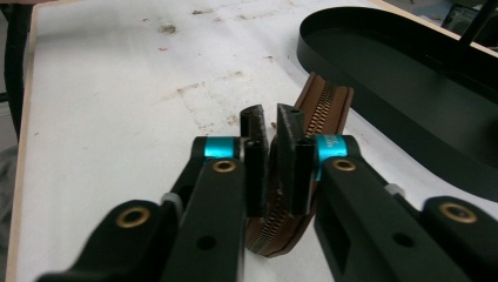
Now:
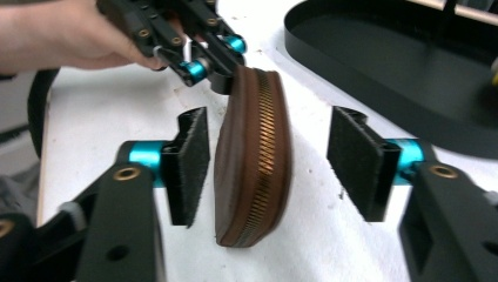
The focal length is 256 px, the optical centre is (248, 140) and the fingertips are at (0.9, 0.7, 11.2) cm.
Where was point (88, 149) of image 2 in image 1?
[78, 149]
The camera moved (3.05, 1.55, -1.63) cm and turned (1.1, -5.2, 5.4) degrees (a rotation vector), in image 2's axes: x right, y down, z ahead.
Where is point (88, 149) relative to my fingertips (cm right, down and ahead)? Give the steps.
Same point in image 1: (78, 149)
Lens distortion: small
Corrected for the turn = (78, 149) rotated by (-1.1, 5.2, -5.4) degrees = (111, 167)
Parallax in x = 111 - 88 = 23 px
Pixels from centre = 111 - 248 = -137 px
Depth = (focal length * move right - pixels from centre * move ahead) / parallax = (256 * 3.05 - (-137) * (-1.63)) / 23 = (780.8 - 223.31) / 23 = 557.49 / 23 = 24.2 cm
Right of the camera = (x - centre x) * depth / focal length = (88 - 248) * 24.2 / 256 = -15.1 cm
Down from the camera = (y - centre y) * depth / focal length = (149 - 140) * 24.2 / 256 = 0.9 cm
From the fingertips = (right, down, depth) - fingertips = (-15.1, 0.9, 24.2) - (0.9, 0.7, 11.2) = (-16.0, 0.2, 13.0) cm
Is that point where the fingertips would close? no
